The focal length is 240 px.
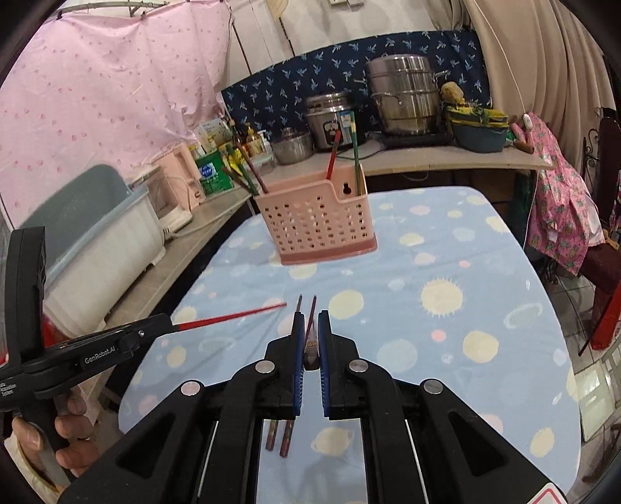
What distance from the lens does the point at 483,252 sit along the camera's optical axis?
0.33m

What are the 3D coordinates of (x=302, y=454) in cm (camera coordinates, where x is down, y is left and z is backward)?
(20.2, 1.0, -19.0)

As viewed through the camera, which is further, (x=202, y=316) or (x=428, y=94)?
(x=428, y=94)

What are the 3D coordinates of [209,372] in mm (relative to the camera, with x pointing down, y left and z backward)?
(167, 154, -308)

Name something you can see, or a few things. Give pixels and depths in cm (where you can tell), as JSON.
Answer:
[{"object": "pink holder", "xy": [314, 221], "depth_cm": 39.6}, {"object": "dark chopstick", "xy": [313, 310]}]

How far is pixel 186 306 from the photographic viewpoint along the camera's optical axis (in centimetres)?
44.8

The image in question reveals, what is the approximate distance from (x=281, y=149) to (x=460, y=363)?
984 millimetres

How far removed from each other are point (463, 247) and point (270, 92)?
1238 millimetres

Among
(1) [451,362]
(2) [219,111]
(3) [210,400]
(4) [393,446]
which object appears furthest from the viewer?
(2) [219,111]

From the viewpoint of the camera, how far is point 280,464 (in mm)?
184

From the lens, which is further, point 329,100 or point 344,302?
point 329,100

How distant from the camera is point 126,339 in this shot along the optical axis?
0.336ft

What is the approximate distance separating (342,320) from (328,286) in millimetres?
74

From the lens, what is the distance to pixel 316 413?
227 mm

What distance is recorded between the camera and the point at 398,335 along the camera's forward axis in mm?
275

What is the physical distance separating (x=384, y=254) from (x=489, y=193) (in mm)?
646

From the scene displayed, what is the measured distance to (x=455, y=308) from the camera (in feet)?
0.89

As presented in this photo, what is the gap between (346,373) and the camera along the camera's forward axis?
0.245 ft
